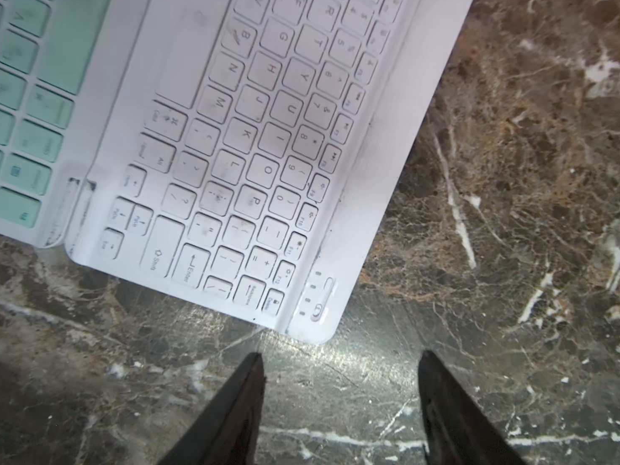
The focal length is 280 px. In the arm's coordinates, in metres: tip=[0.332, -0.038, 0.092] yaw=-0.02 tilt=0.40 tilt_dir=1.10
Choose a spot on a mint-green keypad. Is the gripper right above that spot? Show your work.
Mint-green keypad: at (4, 84)
Where the gripper would land: (316, 284)
Offset right in the picture ≈ -0.147 m
Offset up in the picture ≈ 0.101 m
Picture right, in the arm's axes = (cos(yaw), sin(yaw)) = (cos(-0.02), sin(-0.02)) = (1.000, -0.020)
Picture up, in the arm's axes = (-sin(yaw), cos(yaw)) = (0.020, 1.000)
Move = offset right × picture right + offset up × picture up = -0.147 × (1.000, -0.020) + 0.101 × (0.020, 1.000) = (-0.145, 0.104) m
New position = tip + move = (0.332, -0.038) + (-0.145, 0.104) = (0.187, 0.066) m
Distance to move = √((-0.145)² + 0.104²) = 0.178 m
Lined up (within 0.02 m)? 0.178 ≥ 0.02, so no
